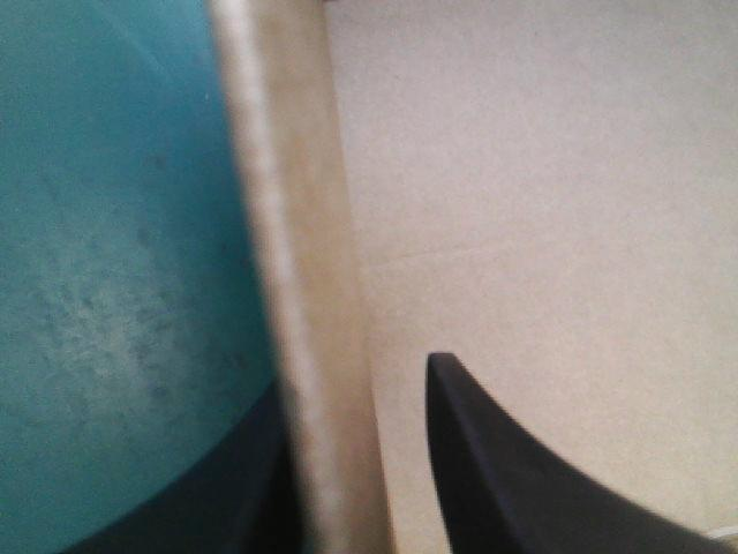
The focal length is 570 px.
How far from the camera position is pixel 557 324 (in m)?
0.162

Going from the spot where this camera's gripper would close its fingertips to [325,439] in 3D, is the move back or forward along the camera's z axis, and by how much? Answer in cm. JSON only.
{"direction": "back", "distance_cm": 2.5}

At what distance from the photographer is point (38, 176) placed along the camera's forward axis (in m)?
0.143

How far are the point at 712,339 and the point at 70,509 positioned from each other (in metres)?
0.189

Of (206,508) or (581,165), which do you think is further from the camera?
(581,165)

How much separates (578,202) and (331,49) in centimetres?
7.7

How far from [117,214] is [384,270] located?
2.77 inches

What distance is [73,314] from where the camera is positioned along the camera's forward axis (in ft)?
0.498

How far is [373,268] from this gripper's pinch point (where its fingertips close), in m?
0.042

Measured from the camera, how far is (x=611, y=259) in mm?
159

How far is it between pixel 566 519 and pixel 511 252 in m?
0.099

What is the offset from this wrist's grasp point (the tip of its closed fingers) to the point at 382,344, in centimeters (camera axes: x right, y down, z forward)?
(0.3, -0.5, 3.7)

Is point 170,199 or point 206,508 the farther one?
point 170,199

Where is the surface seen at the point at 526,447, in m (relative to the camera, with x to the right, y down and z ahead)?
(0.023, 0.028, 0.081)

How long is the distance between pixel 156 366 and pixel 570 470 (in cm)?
11.6

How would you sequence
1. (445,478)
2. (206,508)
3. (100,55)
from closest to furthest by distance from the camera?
(206,508) < (445,478) < (100,55)

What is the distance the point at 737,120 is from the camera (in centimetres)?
15.3

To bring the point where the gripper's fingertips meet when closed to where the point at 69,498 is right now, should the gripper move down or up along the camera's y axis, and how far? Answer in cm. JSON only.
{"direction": "down", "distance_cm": 3.9}

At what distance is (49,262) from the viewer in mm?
149

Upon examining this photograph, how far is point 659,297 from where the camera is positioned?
162mm

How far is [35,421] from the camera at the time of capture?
0.157m

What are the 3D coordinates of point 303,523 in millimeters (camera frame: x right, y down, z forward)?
(-10, 45, 94)

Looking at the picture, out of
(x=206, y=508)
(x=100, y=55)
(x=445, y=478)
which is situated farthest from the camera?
(x=100, y=55)

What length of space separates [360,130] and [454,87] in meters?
0.026

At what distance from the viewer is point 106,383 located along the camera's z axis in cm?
15.6

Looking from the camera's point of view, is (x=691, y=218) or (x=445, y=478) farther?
(x=691, y=218)

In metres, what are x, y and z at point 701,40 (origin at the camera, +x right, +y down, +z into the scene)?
(0.086, -0.053, 0.148)
